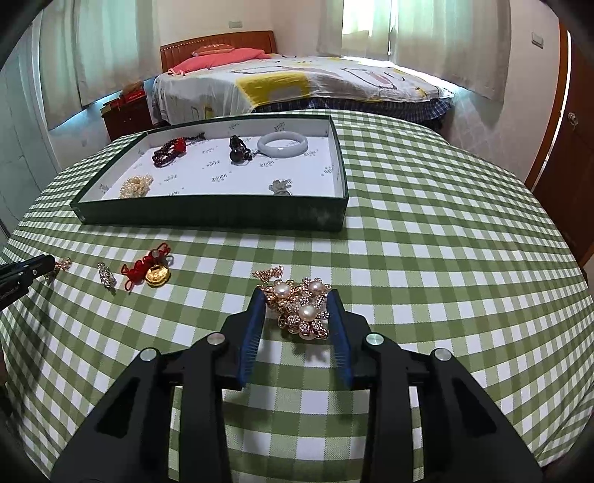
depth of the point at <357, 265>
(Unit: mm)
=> 165 mm
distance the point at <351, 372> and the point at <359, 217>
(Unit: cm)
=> 15.7 cm
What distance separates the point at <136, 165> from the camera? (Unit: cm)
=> 29.2 cm
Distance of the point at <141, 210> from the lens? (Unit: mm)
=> 180 mm
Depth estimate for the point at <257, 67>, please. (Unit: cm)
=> 70.7 cm
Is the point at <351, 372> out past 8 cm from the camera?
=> no
